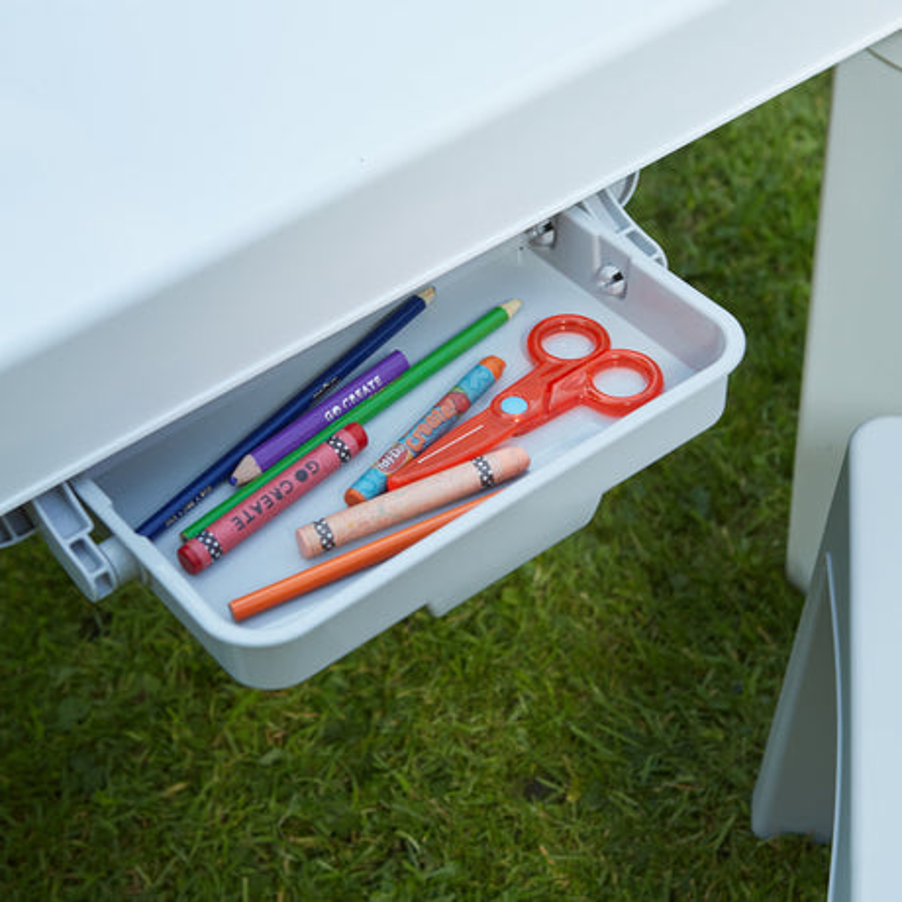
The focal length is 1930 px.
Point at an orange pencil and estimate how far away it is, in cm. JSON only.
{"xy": [344, 563], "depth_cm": 74.6}
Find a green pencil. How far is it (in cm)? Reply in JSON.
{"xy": [373, 402], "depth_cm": 81.3}
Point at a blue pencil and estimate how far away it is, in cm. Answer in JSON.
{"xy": [285, 414], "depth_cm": 81.1}
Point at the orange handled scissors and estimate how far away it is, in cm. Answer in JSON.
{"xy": [542, 395], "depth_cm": 80.3}
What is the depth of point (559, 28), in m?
0.730
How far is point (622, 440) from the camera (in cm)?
74.7
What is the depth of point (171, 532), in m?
0.781
